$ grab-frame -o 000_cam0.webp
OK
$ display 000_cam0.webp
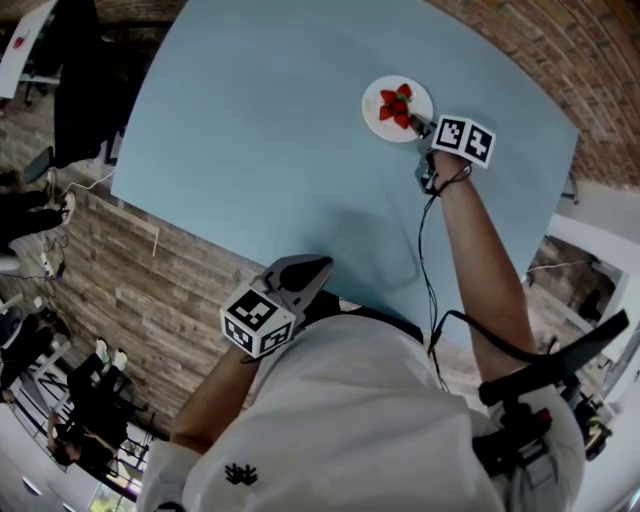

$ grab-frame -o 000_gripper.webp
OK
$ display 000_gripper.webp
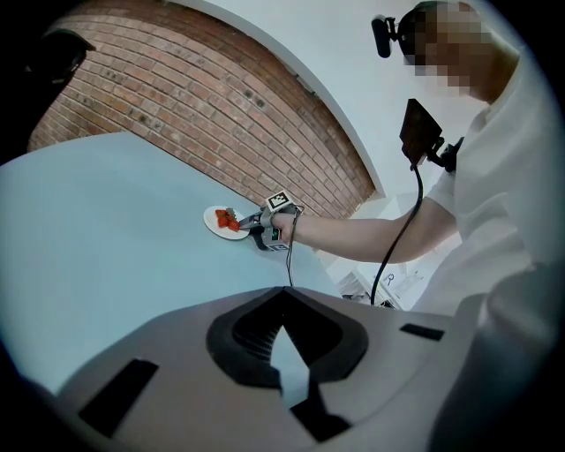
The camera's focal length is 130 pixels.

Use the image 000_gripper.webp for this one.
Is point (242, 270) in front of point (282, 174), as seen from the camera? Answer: yes
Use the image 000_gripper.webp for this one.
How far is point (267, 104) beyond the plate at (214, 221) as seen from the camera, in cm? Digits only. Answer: 13.2
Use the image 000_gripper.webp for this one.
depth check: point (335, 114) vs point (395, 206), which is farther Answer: point (395, 206)
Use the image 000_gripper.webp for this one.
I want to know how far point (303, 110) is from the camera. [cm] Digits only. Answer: 56.0
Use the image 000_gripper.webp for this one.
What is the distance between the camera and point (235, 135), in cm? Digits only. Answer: 55.1
